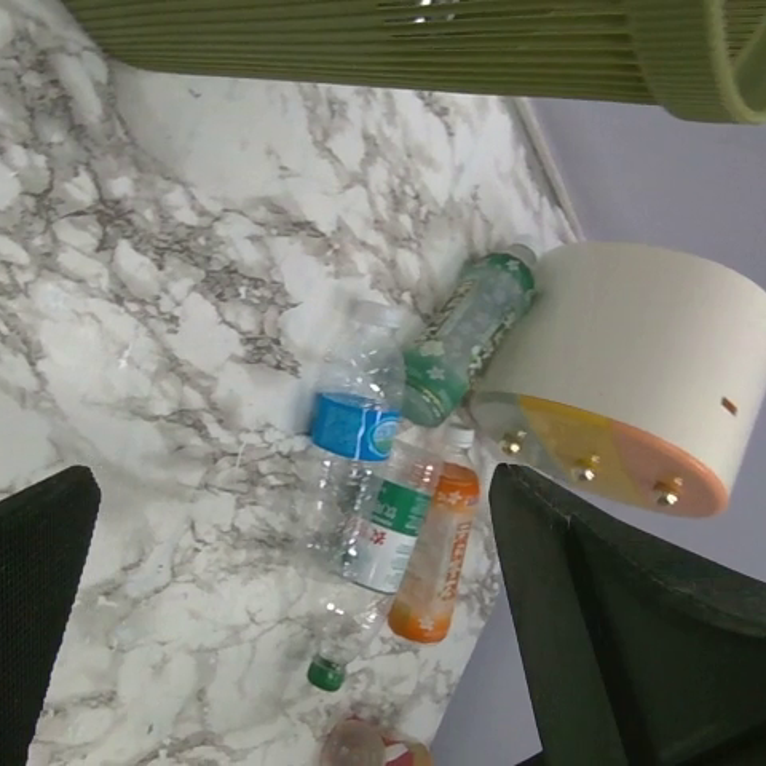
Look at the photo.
| end effector lateral offset to the blue-capped bottle at <359, 390> | right by 3.6 cm |
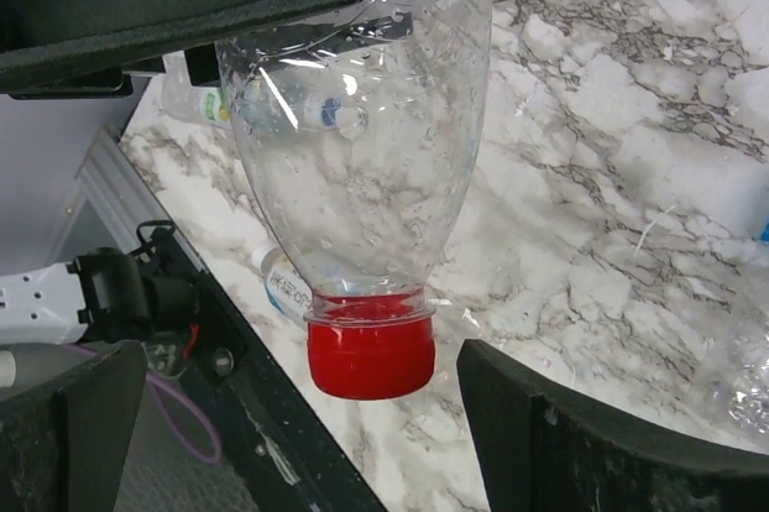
| end effector lateral offset to the red cap at <371, 359> | right by 1.8 cm |
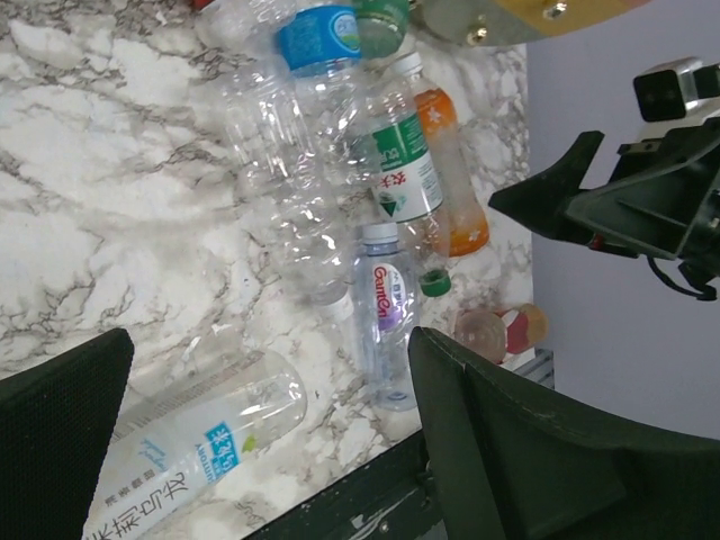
| end effector lateral offset to the orange-filled bottle at <435, 106> | right by 14.9 cm |
